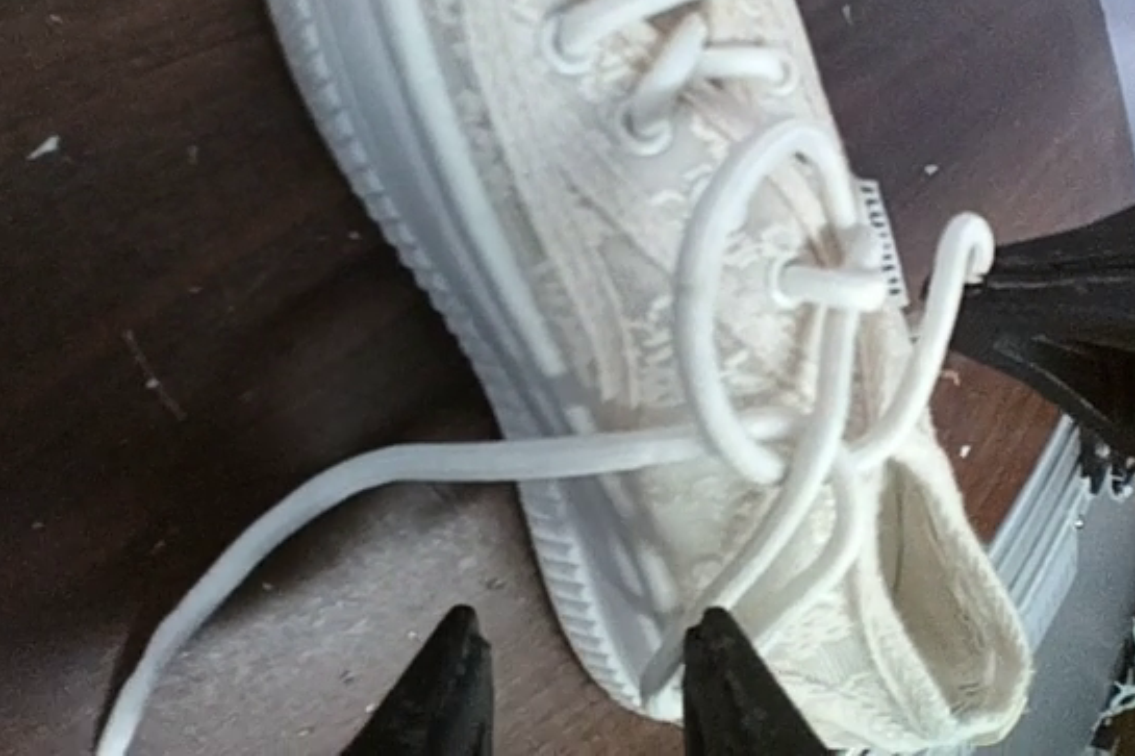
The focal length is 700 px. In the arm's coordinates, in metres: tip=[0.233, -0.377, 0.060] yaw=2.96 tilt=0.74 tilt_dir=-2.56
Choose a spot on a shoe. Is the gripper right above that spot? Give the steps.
Shoe: pixel (536, 15)
Where the gripper would land: (450, 547)
Error right in the picture ≈ -0.010 m, after correcting for the viewing angle (in raw pixels, the point is right of the landing spot)
Error up in the picture ≈ 0.088 m
Picture right, in the arm's axes = (cos(yaw), sin(yaw)) = (cos(2.96), sin(2.96)) = (-0.984, 0.181)
Picture up, in the arm's axes = (-sin(yaw), cos(yaw)) = (-0.181, -0.984)
Move = error right × picture right + error up × picture up = -0.010 × (-0.984, 0.181) + 0.088 × (-0.181, -0.984) = (-0.006, -0.088) m
Target = tip + move = (0.233, -0.377) + (-0.006, -0.088) = (0.227, -0.465) m
Length of the move = √((-0.006)² + (-0.088)²) = 0.088 m
Lined up (within 0.02 m)? 0.088 ≥ 0.02, so no
